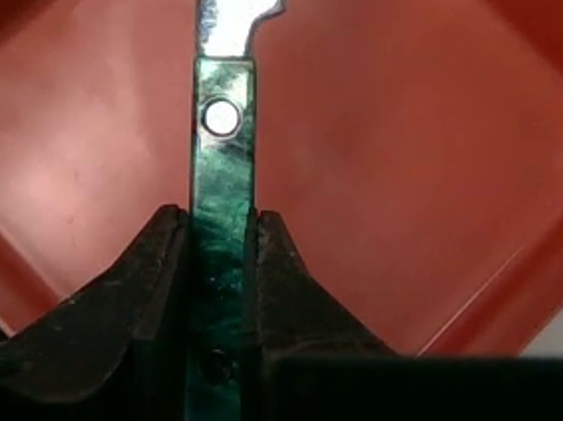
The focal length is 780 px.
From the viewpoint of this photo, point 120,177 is 26.0 cm away.
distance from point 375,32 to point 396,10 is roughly 1.1 cm
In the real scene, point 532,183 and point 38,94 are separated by 17.0 cm, point to point.
